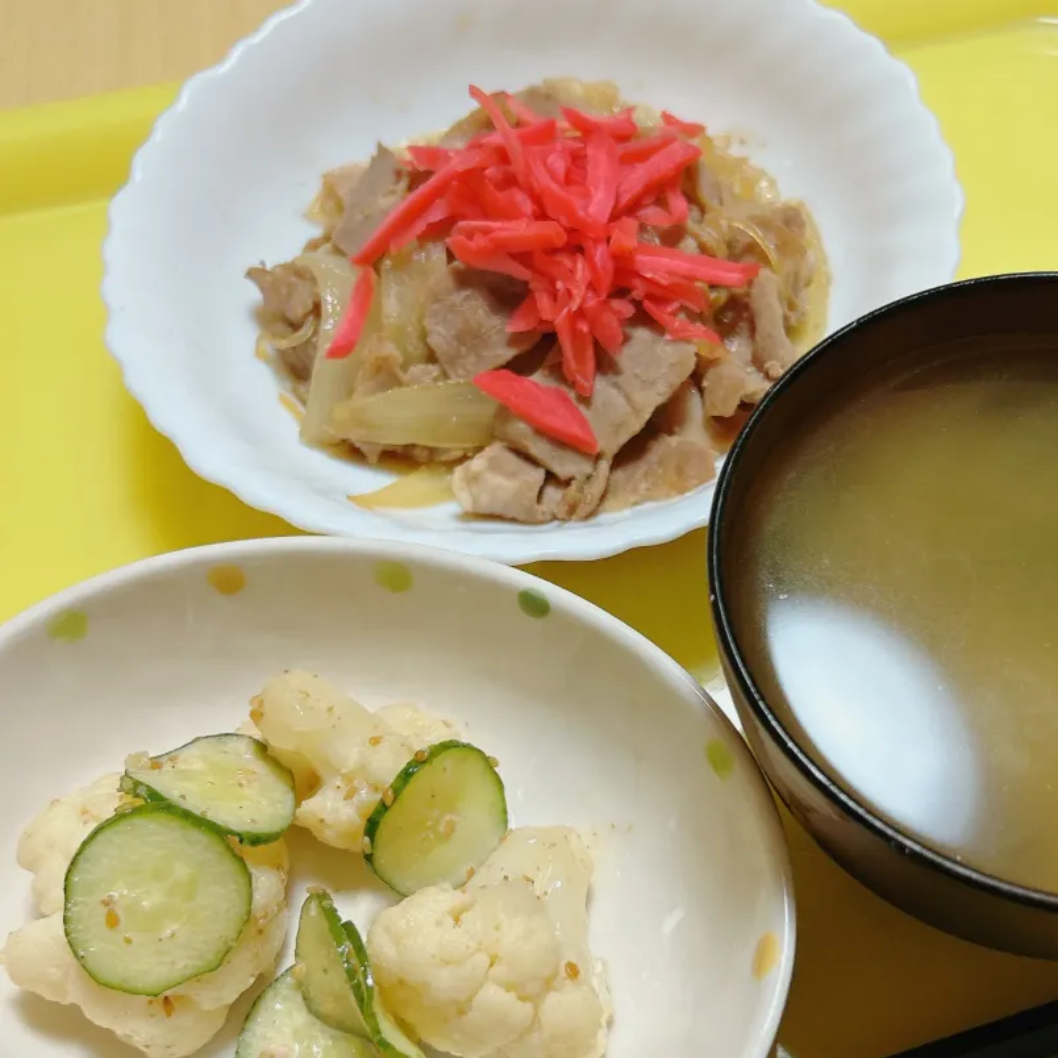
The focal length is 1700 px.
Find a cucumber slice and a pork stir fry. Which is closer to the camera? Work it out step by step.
Cucumber slice: pixel (154, 899), depth ≈ 27.1 cm
Pork stir fry: pixel (544, 305), depth ≈ 37.7 cm
Comparison: 27.1 < 37.7
Closer to the camera: cucumber slice
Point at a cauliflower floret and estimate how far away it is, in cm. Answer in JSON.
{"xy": [500, 959], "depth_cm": 27.5}
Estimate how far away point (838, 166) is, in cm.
42.2
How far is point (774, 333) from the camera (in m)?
0.393
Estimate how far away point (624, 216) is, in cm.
39.0
